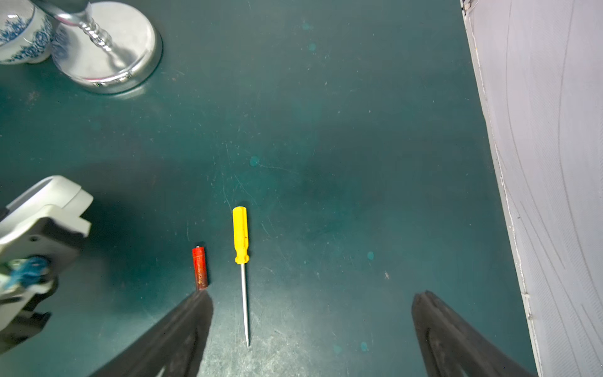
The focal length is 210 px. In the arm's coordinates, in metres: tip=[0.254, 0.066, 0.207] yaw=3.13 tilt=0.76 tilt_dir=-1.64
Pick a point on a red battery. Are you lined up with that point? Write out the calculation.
Red battery: at (199, 250)
Where the gripper would land, going straight down: (298, 270)
Error right in the picture ≈ -0.132 m
Error up in the picture ≈ 0.023 m
Picture right, in the arm's axes = (cos(yaw), sin(yaw)) = (cos(3.13), sin(3.13)) = (-1.000, 0.012)
Picture up, in the arm's axes = (-sin(yaw), cos(yaw)) = (-0.012, -1.000)
Move = error right × picture right + error up × picture up = -0.132 × (-1.000, 0.012) + 0.023 × (-0.012, -1.000) = (0.132, -0.025) m
Target = tip + move = (0.254, 0.066) + (0.132, -0.025) = (0.386, 0.041) m
Distance to move = √(0.132² + (-0.025)²) = 0.134 m
Lined up (within 0.02 m)? 0.134 ≥ 0.02, so no
